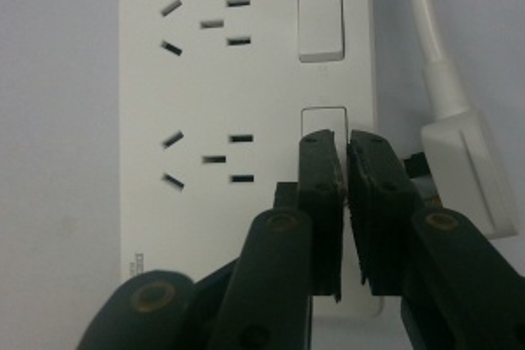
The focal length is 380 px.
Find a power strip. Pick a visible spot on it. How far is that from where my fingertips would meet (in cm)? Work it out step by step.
Where the fingertips would meet: pixel (337, 161), depth ≈ 11.2 cm
Power strip: pixel (247, 2), depth ≈ 12.4 cm
Ahead = object depth - fingertip depth = 12.4 - 11.2 = 1.2 cm
Right of the fingertips ≈ -2.8 cm
Down from the fingertips ≈ -5.1 cm
Straight-line distance = √(ahead² + right² + down²) = √(1.2² + (-2.8)² + (-5.1)²) = 5.9 cm
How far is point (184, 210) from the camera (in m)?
0.122
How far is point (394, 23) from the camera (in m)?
0.137
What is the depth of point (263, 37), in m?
0.120
